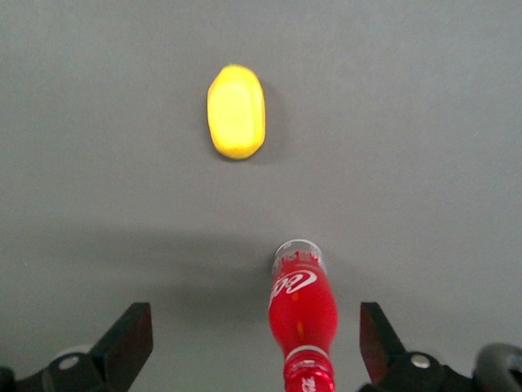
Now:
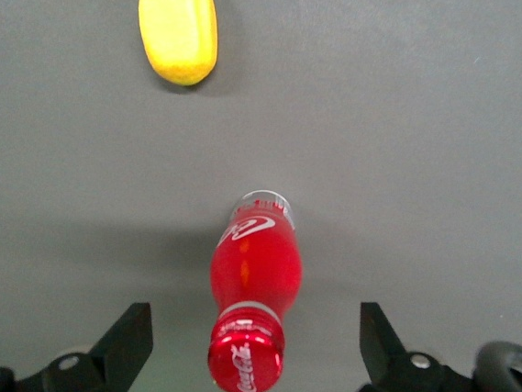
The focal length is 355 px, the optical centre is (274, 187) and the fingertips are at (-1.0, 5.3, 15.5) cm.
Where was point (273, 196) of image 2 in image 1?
[309, 246]
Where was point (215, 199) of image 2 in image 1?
[259, 245]
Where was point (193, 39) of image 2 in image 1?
[249, 128]
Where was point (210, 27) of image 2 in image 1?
[261, 116]
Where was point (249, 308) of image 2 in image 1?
[309, 351]
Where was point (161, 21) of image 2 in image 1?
[225, 116]
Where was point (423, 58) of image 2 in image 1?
[431, 133]
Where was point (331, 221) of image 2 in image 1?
[355, 264]
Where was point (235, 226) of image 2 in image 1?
[286, 279]
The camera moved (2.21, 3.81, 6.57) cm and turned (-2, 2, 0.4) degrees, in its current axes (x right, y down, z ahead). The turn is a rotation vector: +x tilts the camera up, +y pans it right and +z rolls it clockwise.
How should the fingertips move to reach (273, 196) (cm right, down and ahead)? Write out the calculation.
In image 1: (309, 246)
Lens distortion: small
Corrected for the turn = (309, 246) rotated by (2, -2, -0.4) degrees = (297, 233)
Disparity in y = 233 - 196 = 37 px
Pixels from centre = 233 - 187 = 46 px
Depth = (focal length × move down - pixels from centre × move ahead) / disparity = (355 × 3.81 - 46 × 6.57) / 37 = (1352.55 - 302.22) / 37 = 1050.33 / 37 = 28.4 cm
Right of the camera = (x - centre x) × depth / focal length = (273 - 274) × 28.4 / 355 = -0.1 cm
Down from the camera = (y - centre y) × depth / focal length = (196 - 187) × 28.4 / 355 = 0.7 cm
From the fingertips = (right, down, depth) - fingertips = (-0.1, 0.7, 28.4) - (-1.0, 5.3, 15.5) = (0.9, -4.6, 12.9) cm
Between the fingers? no
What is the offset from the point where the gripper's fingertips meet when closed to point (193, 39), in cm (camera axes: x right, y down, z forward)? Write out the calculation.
In image 1: (249, 128)
Lens distortion: small
Corrected for the turn = (249, 128) rotated by (2, -2, -0.4) degrees = (236, 115)
Disparity in y = 115 - 39 = 76 px
Pixels from centre = 115 - 187 = -72 px
Depth = (focal length × move down - pixels from centre × move ahead) / disparity = (355 × 3.81 - (-72) × 6.57) / 76 = (1352.55 - (-473.04)) / 76 = 1825.59 / 76 = 24.0 cm
Right of the camera = (x - centre x) × depth / focal length = (193 - 274) × 24.0 / 355 = -5.5 cm
Down from the camera = (y - centre y) × depth / focal length = (39 - 187) × 24.0 / 355 = -10.0 cm
From the fingertips = (right, down, depth) - fingertips = (-5.5, -10.0, 24.0) - (-1.0, 5.3, 15.5) = (-4.5, -15.3, 8.5) cm
Between the fingers? no
